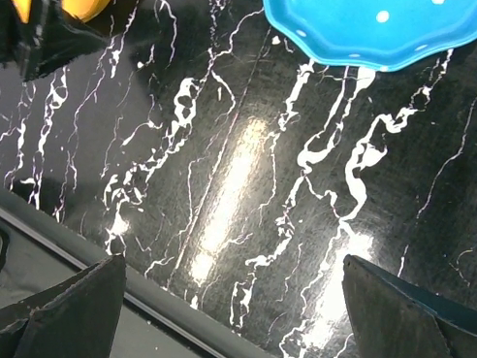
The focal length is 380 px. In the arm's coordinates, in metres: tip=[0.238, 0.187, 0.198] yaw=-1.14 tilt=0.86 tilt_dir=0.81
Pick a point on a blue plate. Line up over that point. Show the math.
Blue plate: at (380, 23)
Going straight down, the gripper lands at: (321, 220)
Offset right in the image ≈ 0.044 m
Offset up in the image ≈ 0.147 m
Image right, in the arm's axes = (cos(yaw), sin(yaw)) = (cos(-1.14), sin(-1.14)) = (0.418, -0.909)
Image up, in the arm's axes = (-sin(yaw), cos(yaw)) = (0.909, 0.418)
Move = offset right · image right + offset up · image up = 0.044 · (0.418, -0.909) + 0.147 · (0.909, 0.418) = (0.152, 0.021) m
Goal = tip + move = (0.238, 0.187) + (0.152, 0.021) = (0.390, 0.208) m
Distance to move = √(0.152² + 0.021²) = 0.153 m
Lined up already (within 0.02 m)? 0.153 ≥ 0.02, so no
